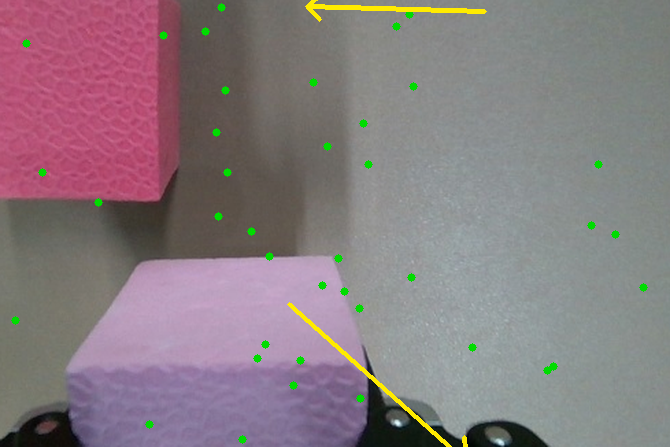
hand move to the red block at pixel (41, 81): 50 millimetres to the left, 86 millimetres up, 15 millimetres back.
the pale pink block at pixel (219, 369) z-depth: 108 millimetres.
